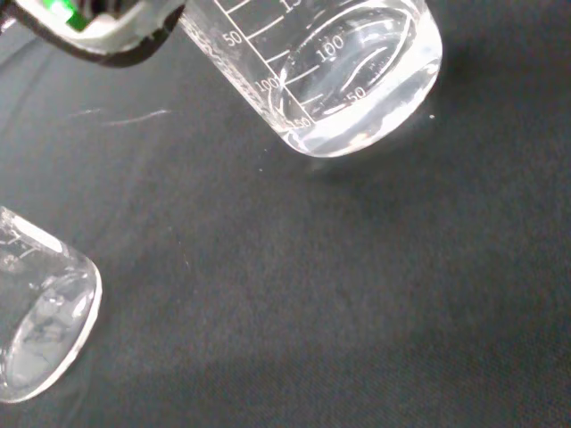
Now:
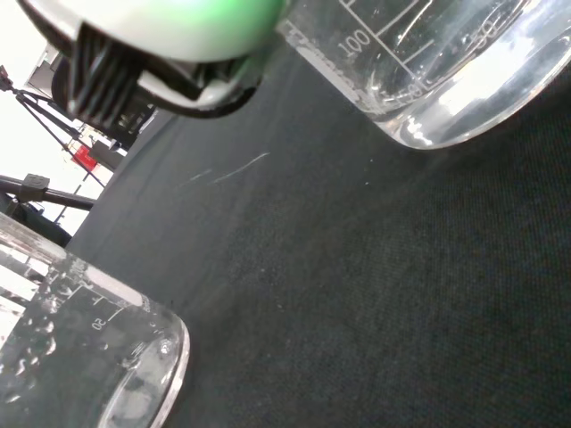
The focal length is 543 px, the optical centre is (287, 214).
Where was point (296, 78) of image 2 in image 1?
hidden
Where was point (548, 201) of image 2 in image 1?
[382, 221]
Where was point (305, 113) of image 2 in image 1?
[205, 81]
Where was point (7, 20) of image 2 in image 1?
out of view
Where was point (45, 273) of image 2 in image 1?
out of view
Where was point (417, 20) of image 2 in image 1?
[313, 76]
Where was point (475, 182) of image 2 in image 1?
[339, 193]
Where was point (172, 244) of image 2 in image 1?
[67, 181]
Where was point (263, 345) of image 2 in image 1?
[173, 292]
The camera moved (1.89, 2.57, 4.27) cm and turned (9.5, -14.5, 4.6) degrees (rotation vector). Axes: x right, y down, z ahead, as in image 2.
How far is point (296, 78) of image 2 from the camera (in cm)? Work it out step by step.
Match in image 1: hidden, so can't triangulate
Depth ≈ 30.2 cm
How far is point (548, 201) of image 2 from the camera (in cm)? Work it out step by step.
Match in image 1: (382, 221)
Lens distortion: small
Without the rotation = (382, 221) rotated by (-9.5, 14.5, -4.6) degrees = (541, 302)
Disparity in y = 302 - 201 = 101 px
Pixels from centre = 302 - 214 = 88 px
Depth = (focal length * move down - pixels from centre * move ahead) / disparity = (543 * 2.57 - 88 * 4.27) / 101 = (1395.51 - 375.76) / 101 = 1019.75 / 101 = 10.1 cm
